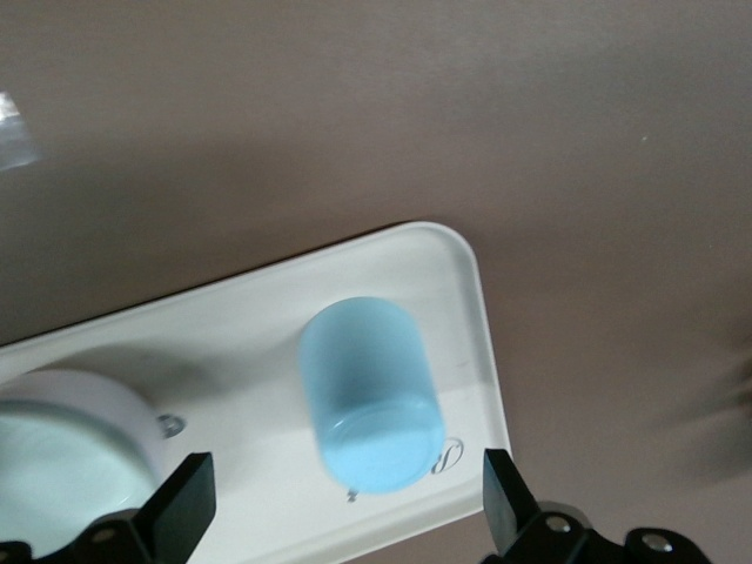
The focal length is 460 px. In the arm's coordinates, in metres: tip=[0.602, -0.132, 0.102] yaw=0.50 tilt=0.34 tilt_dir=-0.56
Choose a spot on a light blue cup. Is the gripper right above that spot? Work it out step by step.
Light blue cup: at (364, 363)
Going straight down, the gripper lands at: (342, 406)
Error right in the picture ≈ 0.013 m
Error up in the picture ≈ 0.008 m
Picture right, in the arm's axes = (cos(yaw), sin(yaw)) = (cos(0.50), sin(0.50)) = (0.878, 0.479)
Picture up, in the arm's axes = (-sin(yaw), cos(yaw)) = (-0.479, 0.878)
Move = error right × picture right + error up × picture up = 0.013 × (0.878, 0.479) + 0.008 × (-0.479, 0.878) = (0.008, 0.013) m
New position = tip + move = (0.602, -0.132) + (0.008, 0.013) = (0.610, -0.119) m
Distance to move = √(0.008² + 0.013²) = 0.015 m
Lined up (within 0.02 m)? 0.015 < 0.02, so yes
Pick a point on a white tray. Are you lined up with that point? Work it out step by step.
White tray: at (207, 351)
Going straight down, the gripper lands at: (342, 406)
Error right in the picture ≈ -0.070 m
Error up in the picture ≈ -0.011 m (measured in the arm's xy plane; from this camera angle, the point appears above the landing spot)
Picture right, in the arm's axes = (cos(yaw), sin(yaw)) = (cos(0.50), sin(0.50)) = (0.878, 0.479)
Picture up, in the arm's axes = (-sin(yaw), cos(yaw)) = (-0.479, 0.878)
Move = error right × picture right + error up × picture up = -0.070 × (0.878, 0.479) + (-0.011) × (-0.479, 0.878) = (-0.056, -0.043) m
New position = tip + move = (0.602, -0.132) + (-0.056, -0.043) = (0.546, -0.175) m
Distance to move = √((-0.056)² + (-0.043)²) = 0.071 m
Lined up (within 0.02 m)? 0.071 ≥ 0.02, so no
